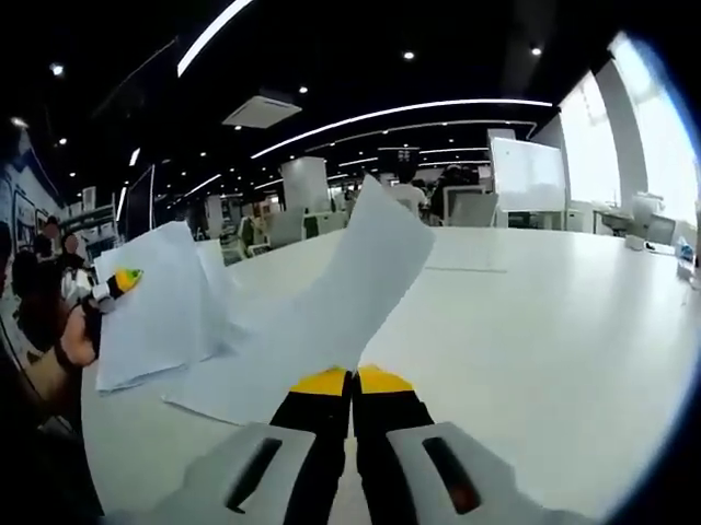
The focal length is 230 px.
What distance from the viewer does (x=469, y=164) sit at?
15.964 feet

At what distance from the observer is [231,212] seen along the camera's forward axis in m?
4.79

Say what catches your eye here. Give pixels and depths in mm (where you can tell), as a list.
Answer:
- whiteboard (527, 176): 1378 mm
- white table (548, 328)

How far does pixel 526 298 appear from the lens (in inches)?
10.04

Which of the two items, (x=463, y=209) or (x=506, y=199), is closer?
(x=463, y=209)

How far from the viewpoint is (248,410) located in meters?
0.14

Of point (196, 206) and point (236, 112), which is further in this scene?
point (196, 206)

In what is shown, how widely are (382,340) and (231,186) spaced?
5.64 m

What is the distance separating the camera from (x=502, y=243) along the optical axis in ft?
1.83

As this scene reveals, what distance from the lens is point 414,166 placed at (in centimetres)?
288.1

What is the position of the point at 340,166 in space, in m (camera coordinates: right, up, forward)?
(-0.264, 2.398, 5.251)

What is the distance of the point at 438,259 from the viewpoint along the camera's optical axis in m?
0.48

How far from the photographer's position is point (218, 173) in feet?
14.86

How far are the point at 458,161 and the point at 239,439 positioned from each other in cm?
618.4

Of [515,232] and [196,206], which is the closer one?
[515,232]

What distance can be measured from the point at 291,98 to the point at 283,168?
8.031ft

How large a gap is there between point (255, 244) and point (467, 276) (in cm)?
256.3

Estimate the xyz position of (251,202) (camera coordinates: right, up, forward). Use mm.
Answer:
(-2361, 1479, 4970)
